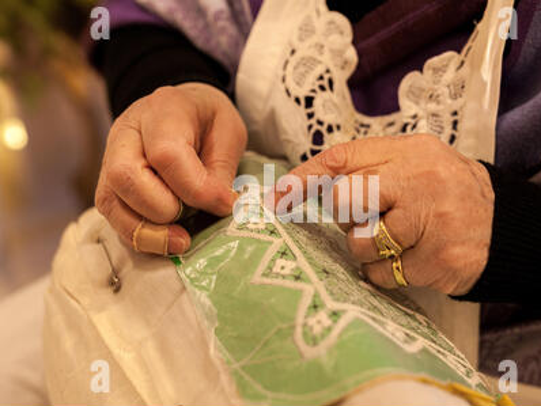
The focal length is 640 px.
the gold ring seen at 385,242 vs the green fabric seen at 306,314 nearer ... The green fabric
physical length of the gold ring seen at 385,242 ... 2.3cm
